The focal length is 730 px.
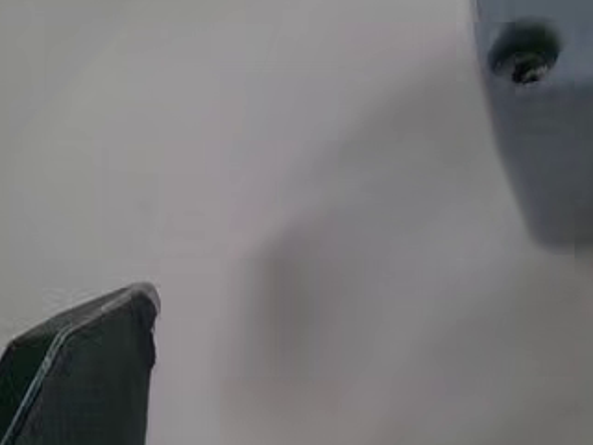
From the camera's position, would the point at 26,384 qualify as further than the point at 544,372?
No

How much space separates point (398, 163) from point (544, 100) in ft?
0.212

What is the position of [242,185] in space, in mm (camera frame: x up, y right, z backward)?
(7, -11, -148)

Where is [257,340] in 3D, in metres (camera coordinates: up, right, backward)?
(-0.022, -0.007, -0.134)

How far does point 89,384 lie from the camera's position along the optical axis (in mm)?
82

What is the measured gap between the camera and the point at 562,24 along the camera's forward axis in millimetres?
74

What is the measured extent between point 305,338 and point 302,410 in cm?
1.3

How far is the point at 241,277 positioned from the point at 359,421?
0.118 ft

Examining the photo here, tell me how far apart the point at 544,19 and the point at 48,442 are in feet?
0.216

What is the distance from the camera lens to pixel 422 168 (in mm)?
136

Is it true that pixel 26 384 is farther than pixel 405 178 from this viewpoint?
No

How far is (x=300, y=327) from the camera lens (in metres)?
0.133

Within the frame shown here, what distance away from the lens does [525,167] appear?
91 mm

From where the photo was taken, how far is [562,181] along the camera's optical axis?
95 millimetres

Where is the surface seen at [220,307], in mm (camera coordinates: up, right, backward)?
(-16, -14, -139)

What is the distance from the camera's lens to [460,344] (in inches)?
4.79

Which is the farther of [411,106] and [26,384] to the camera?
[411,106]

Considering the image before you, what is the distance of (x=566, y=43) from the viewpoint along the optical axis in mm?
73

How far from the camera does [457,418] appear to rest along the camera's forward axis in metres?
0.117

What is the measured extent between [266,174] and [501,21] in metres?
0.077

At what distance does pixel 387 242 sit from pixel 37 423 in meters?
0.077
